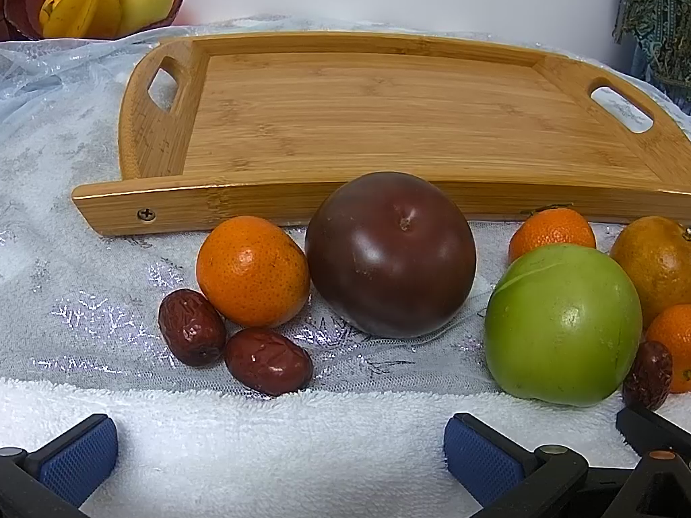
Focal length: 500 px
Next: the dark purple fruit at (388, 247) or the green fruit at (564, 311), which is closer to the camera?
green fruit

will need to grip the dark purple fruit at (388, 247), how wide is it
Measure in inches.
2.4

